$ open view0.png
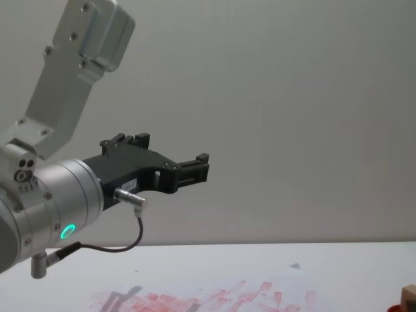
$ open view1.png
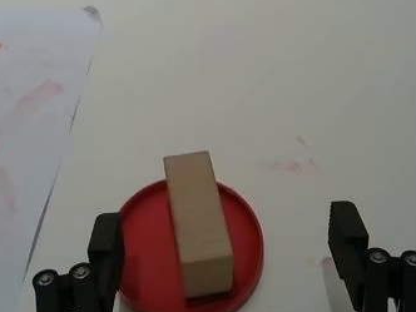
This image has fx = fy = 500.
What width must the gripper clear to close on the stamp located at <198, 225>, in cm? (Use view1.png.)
1.8 centimeters.
